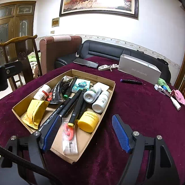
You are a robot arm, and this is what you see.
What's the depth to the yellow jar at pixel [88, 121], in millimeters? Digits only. 171
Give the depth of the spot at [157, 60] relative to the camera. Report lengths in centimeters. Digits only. 119.9
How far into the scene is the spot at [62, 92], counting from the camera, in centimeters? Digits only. 25.8
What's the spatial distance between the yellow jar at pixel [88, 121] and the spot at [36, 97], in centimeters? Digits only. 15.8
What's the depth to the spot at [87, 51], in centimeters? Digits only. 154.9
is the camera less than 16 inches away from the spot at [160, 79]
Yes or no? no
